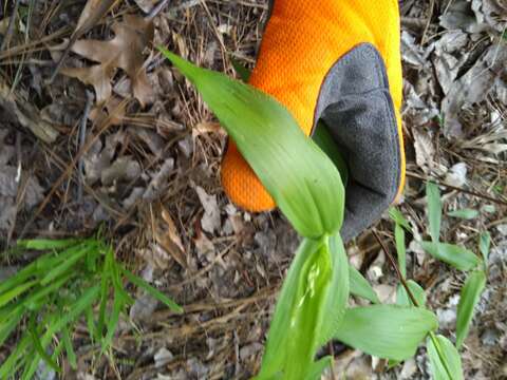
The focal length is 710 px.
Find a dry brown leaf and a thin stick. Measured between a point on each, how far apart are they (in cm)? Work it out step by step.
Dry brown leaf: at (124, 53), depth ≈ 69.7 cm
Thin stick: at (82, 144), depth ≈ 70.8 cm
Difference in the image plane ≈ 9.8 cm
Depth difference = 70.8 - 69.7 = 1.1 cm
Distance = sqrt(difference in the image plane^2 + depth difference^2) = sqrt(9.8^2 + 1.1^2) = 9.9 cm
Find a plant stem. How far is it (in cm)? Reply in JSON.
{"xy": [395, 267], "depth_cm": 68.0}
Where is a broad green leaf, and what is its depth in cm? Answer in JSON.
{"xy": [275, 150], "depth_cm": 42.7}
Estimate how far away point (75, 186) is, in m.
0.720
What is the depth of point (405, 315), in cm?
58.6
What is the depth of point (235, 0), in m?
0.739
